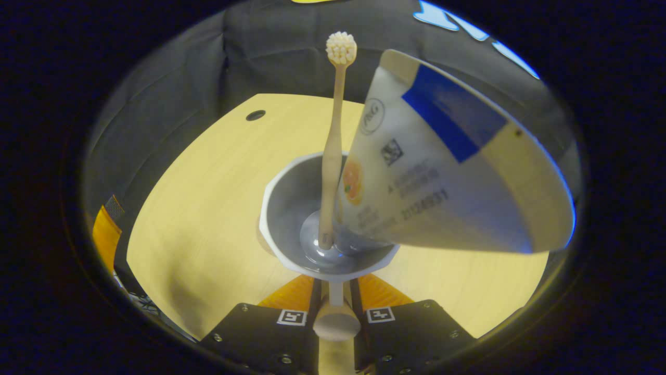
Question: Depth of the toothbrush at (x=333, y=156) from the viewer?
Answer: 3.9 inches

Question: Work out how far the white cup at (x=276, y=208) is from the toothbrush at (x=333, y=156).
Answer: 1.9 inches

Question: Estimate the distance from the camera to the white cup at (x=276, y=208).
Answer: 3.7 inches

